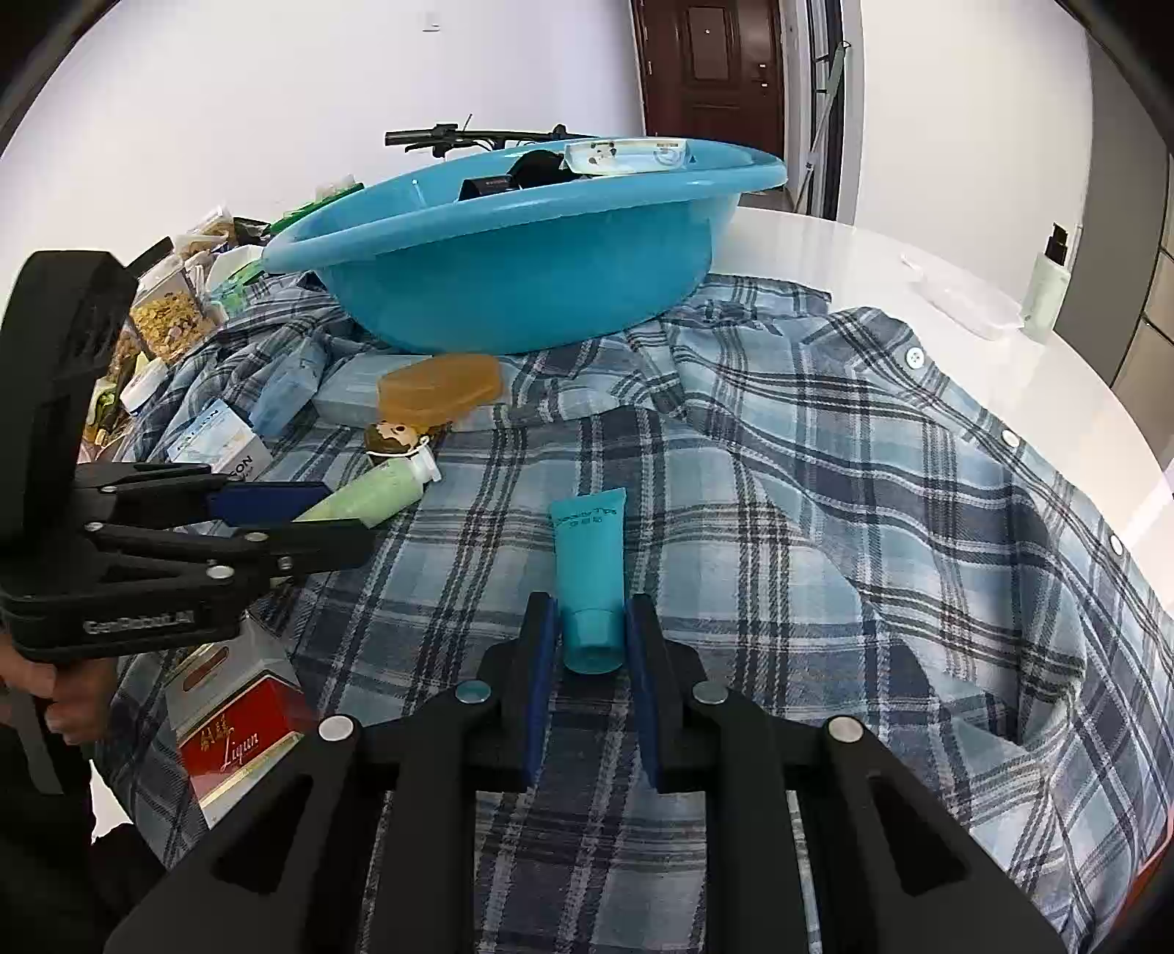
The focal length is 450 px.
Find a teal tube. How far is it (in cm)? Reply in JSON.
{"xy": [591, 580], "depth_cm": 12.5}
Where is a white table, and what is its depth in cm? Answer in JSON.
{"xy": [912, 300], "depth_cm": 25.6}
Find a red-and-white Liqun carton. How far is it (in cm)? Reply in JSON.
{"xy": [235, 742], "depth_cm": 8.7}
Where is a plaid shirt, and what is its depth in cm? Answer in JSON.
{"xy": [844, 514], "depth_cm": 14.6}
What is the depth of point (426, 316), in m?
0.186
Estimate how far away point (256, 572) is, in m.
0.109
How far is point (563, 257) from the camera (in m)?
0.166
